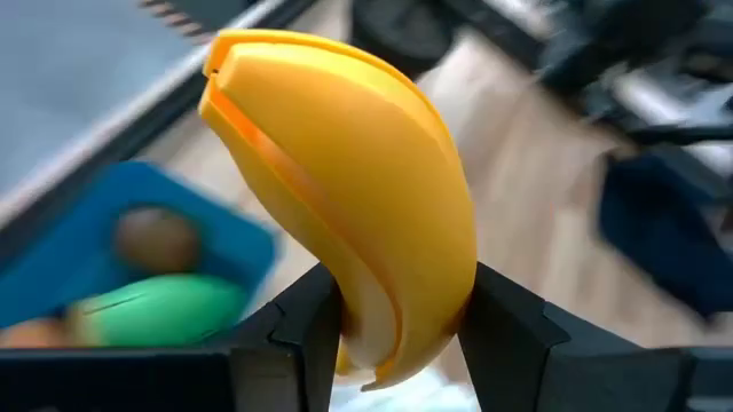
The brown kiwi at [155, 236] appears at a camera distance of 25.4 cm.
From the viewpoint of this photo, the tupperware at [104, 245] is 27.4 cm away.
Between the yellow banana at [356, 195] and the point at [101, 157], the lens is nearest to the yellow banana at [356, 195].
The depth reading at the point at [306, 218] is 7.1 cm.
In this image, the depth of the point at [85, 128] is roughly 114.1 cm.
